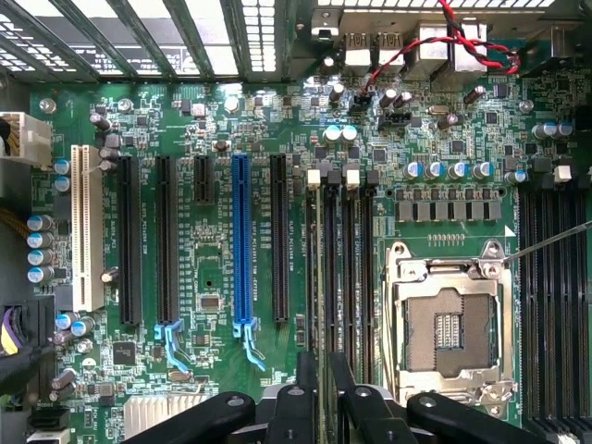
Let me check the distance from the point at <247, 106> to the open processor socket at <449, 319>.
Estimated: 16.7 cm.

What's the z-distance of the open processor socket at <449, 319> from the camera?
Looks like 20.7 cm.

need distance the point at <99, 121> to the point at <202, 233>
The distance is about 8.0 cm.

